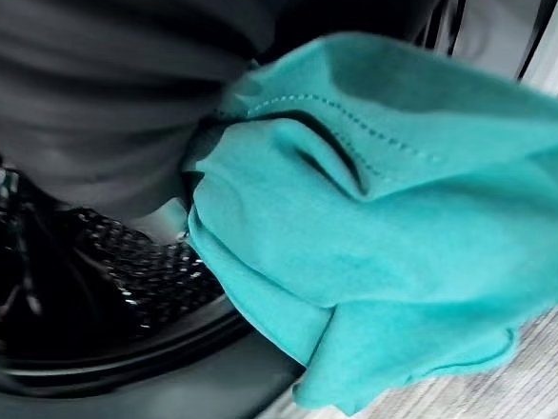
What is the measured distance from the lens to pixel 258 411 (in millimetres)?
111

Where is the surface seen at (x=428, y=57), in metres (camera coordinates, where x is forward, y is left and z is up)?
(0.060, -0.028, 0.028)

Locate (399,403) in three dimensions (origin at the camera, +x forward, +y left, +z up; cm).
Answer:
(53.8, -22.0, -35.5)

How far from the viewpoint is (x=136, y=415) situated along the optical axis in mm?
95

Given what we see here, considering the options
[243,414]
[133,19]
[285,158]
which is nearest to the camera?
[133,19]

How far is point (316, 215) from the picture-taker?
0.068m

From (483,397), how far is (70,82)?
2.047 ft

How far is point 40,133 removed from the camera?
0.186ft

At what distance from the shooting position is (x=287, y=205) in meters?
0.070

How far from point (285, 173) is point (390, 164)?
2.2 cm

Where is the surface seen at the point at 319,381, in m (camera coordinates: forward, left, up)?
(0.082, -0.011, -0.049)

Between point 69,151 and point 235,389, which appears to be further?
point 235,389

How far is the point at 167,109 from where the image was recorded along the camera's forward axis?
0.199ft

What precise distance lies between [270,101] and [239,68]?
0.034 ft

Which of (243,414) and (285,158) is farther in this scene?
(243,414)

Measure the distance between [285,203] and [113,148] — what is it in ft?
0.127

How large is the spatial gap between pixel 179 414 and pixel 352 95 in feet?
0.377

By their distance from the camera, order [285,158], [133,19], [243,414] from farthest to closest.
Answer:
[243,414] > [285,158] > [133,19]

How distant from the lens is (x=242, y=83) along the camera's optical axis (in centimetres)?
7.0

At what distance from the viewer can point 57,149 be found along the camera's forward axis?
0.060 m

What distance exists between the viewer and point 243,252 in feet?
0.264

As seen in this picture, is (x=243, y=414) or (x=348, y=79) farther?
(x=243, y=414)
